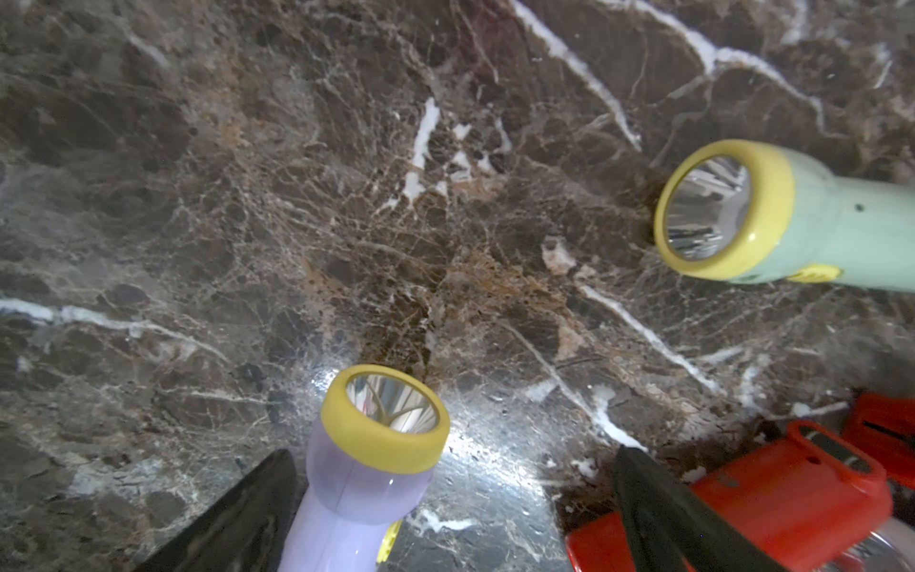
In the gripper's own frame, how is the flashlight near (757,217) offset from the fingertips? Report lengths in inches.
3.8 in right, 2.4 in up, 1.4 in forward.
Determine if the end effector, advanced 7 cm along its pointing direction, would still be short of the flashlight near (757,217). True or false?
False.
